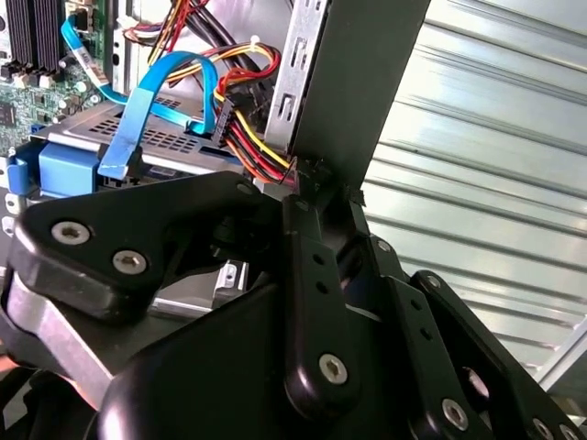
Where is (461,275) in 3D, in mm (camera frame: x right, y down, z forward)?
(195, 66, 414)

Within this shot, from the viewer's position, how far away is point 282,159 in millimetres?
154

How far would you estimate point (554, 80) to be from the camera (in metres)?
0.307

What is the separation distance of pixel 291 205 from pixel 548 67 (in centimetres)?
31.0

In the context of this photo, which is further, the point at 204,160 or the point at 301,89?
the point at 204,160

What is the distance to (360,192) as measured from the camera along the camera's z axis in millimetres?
163

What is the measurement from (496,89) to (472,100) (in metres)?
0.021

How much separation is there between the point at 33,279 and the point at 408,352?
0.076 m

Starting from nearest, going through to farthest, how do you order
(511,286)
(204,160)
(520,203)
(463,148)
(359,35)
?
(359,35), (204,160), (463,148), (520,203), (511,286)

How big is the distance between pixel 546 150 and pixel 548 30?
0.106 m

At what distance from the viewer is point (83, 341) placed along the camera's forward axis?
0.064 m

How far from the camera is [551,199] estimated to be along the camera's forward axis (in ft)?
1.196

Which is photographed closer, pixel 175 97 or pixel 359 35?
pixel 359 35

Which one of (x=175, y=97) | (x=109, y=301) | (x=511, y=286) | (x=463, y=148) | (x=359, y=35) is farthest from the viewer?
(x=511, y=286)

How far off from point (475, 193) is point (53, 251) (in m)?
0.376

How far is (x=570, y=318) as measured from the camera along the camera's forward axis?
44.4cm

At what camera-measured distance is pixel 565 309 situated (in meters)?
0.437

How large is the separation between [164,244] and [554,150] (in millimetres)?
383

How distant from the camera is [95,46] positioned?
28.6 cm

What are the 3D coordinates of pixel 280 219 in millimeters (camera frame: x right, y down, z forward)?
(-4, 0, 118)

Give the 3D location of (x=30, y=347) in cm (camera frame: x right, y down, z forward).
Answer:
(-5.6, 2.8, 7.6)

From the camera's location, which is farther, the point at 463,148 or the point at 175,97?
the point at 463,148

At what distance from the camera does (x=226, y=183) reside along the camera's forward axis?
112 millimetres
